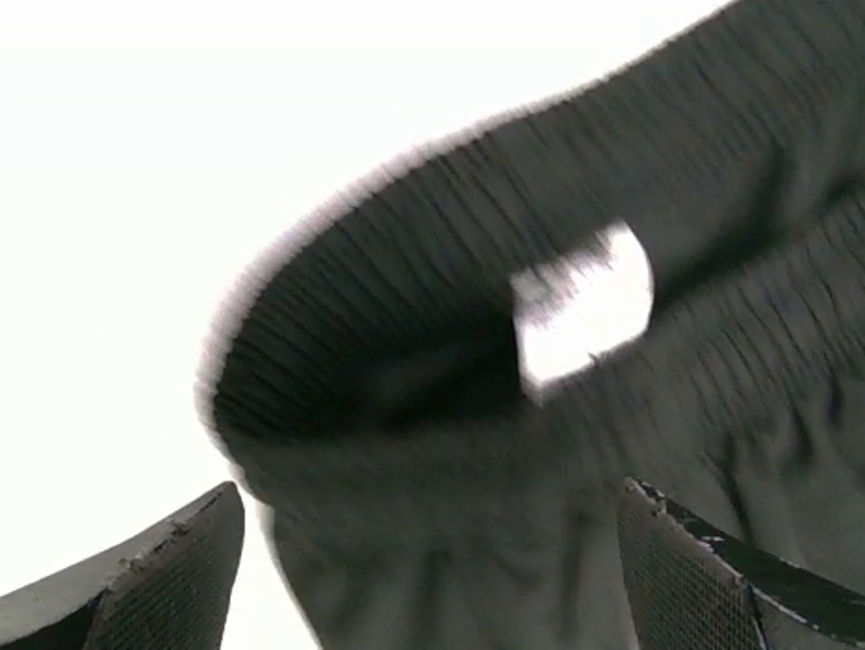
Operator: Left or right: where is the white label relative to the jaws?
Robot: I'd say right.
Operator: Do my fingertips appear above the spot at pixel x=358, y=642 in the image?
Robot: Yes.
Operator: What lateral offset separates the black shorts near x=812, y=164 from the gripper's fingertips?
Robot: 10.7 centimeters to the right, more or less.
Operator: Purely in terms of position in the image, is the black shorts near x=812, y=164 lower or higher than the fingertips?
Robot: The black shorts near x=812, y=164 is higher in the image.
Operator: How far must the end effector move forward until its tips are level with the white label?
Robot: Looks like 6.7 centimeters.
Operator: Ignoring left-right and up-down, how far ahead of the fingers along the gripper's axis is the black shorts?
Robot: 10.0 centimeters ahead.
